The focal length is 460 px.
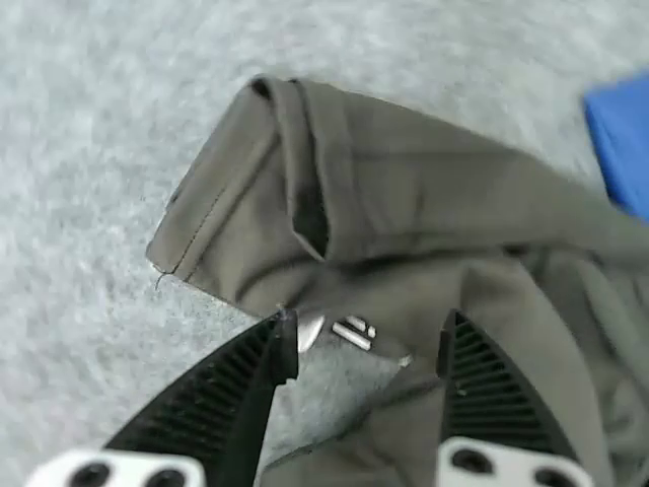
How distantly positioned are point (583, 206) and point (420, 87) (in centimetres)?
8.7

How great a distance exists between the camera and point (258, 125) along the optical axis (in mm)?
178

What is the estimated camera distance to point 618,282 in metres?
0.20

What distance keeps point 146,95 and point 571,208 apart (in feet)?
0.59

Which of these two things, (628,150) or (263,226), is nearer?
(263,226)

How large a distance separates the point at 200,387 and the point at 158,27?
5.84 inches

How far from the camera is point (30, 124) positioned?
6.89 inches

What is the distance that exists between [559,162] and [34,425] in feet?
0.83

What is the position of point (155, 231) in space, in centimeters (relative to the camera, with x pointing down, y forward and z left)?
(-0.3, 18.5, 6.3)

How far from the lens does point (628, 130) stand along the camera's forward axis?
211 mm

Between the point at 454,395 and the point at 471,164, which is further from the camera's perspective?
the point at 471,164

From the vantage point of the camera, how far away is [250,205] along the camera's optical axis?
0.581ft

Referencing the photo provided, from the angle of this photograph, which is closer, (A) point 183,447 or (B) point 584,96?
(A) point 183,447

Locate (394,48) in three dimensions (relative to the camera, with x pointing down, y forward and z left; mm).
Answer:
(-83, 201, -35)

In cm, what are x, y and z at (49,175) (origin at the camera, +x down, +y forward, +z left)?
(-2.4, 17.7, 10.1)

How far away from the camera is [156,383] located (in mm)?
188

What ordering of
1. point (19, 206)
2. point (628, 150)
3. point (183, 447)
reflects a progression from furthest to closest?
point (628, 150) > point (19, 206) > point (183, 447)

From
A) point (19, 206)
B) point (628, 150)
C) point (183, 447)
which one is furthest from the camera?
point (628, 150)

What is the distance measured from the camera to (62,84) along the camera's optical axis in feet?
0.58

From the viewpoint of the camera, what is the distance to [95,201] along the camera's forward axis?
0.18 m

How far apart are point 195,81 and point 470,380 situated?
0.499ft

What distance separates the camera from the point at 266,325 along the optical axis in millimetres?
119
